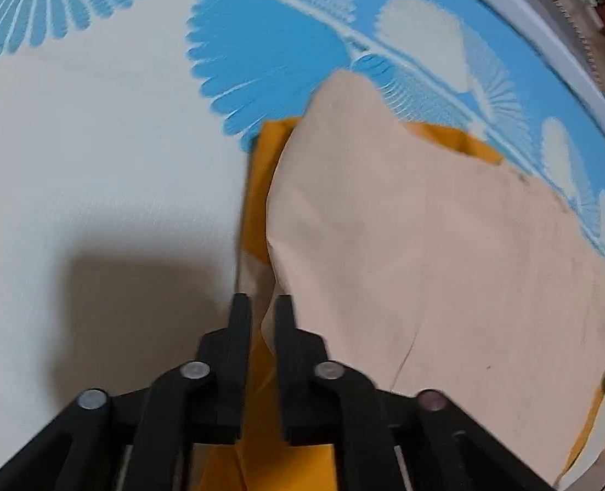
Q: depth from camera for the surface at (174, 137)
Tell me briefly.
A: Estimated at 6.6 in.
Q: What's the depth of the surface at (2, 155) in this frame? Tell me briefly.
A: 4.9 in.
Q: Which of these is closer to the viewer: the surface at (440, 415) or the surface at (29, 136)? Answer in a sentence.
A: The surface at (440, 415) is nearer.
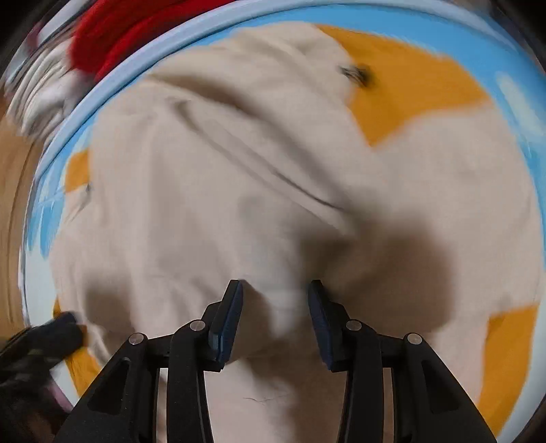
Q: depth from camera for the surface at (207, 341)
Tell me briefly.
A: Estimated at 2.7 in.
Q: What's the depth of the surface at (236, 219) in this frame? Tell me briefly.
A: 5.1 in.
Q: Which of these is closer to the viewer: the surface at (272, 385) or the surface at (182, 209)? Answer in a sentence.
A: The surface at (272, 385) is nearer.
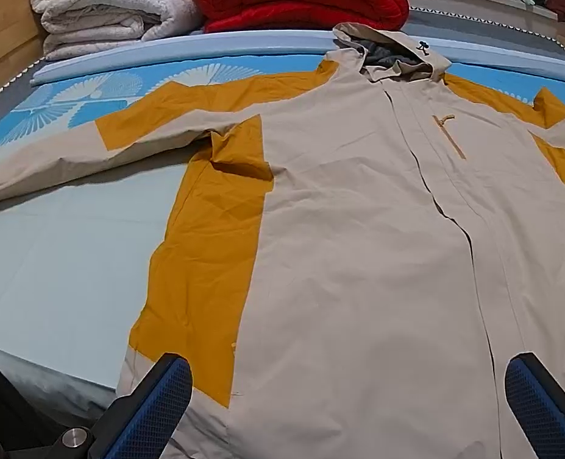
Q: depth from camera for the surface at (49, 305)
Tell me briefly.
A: Estimated at 13.3 in.
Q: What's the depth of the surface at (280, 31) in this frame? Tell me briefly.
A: 34.6 in.
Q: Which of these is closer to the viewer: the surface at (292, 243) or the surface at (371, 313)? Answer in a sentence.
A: The surface at (371, 313) is nearer.
